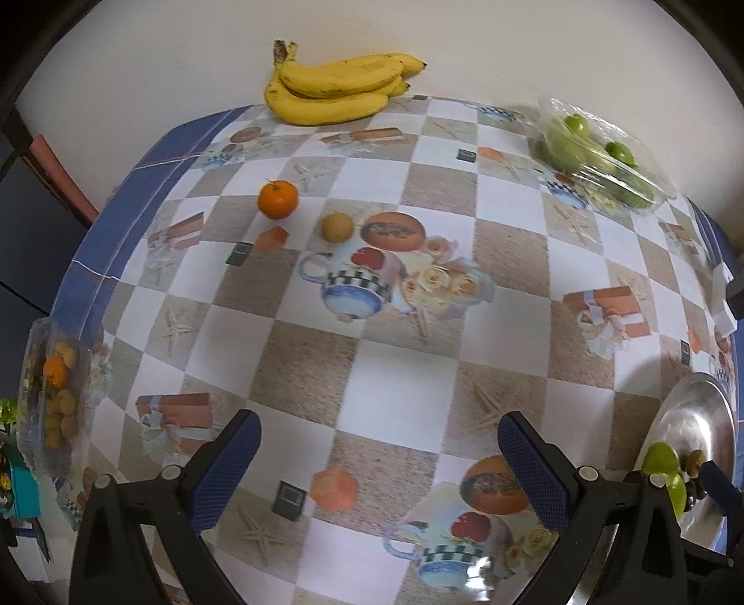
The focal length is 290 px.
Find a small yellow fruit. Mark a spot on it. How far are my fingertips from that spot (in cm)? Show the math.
Where the fingertips would meet: pixel (376, 402), depth ≈ 13.1 cm
Small yellow fruit: pixel (337, 227), depth ≈ 20.7 cm
Ahead = object depth − fingertip depth = 20.7 − 13.1 = 7.6 cm
Right of the fingertips ≈ -3.0 cm
Down from the fingertips ≈ -11.1 cm
Straight-line distance = √(ahead² + right² + down²) = √(7.6² + (-3.0)² + (-11.1)²) = 13.8 cm
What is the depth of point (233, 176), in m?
0.274
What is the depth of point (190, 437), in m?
0.173
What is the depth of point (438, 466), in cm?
15.9
